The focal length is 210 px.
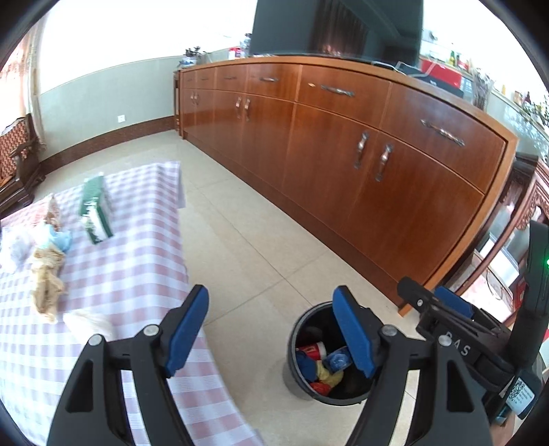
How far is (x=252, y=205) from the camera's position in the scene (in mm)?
1112

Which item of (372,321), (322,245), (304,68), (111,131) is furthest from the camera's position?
(111,131)

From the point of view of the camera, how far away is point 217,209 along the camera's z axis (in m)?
1.052

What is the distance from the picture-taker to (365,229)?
28.17 inches

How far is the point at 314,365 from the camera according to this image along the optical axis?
0.477 metres

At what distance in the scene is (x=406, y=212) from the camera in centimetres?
55.8

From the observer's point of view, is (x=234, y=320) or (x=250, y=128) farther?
(x=250, y=128)

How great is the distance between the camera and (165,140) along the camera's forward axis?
1.896 meters

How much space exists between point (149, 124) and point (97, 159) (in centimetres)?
77.1

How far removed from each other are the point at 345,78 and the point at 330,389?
37.04 inches

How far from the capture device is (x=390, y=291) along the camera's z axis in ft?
2.325

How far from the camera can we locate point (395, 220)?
60.1cm

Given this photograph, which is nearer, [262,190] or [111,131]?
[262,190]

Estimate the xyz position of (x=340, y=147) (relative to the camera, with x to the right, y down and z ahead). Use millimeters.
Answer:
(258, -308, 668)

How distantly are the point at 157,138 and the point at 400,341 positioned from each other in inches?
101.49

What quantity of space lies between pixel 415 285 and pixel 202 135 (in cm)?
173.5

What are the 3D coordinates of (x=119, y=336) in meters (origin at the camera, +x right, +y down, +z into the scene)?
(-0.140, 0.096, 0.143)

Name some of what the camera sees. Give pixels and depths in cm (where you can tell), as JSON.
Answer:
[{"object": "checked tablecloth", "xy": [119, 267], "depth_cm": 20.1}, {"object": "green tissue box", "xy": [95, 212], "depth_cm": 19.9}, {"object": "black round trash bin", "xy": [295, 372], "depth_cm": 31.7}, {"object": "long wooden sideboard", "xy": [343, 154], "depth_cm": 67.0}, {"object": "blue scrap", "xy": [60, 238]}, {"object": "crumpled tan wrapper", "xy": [46, 274]}]
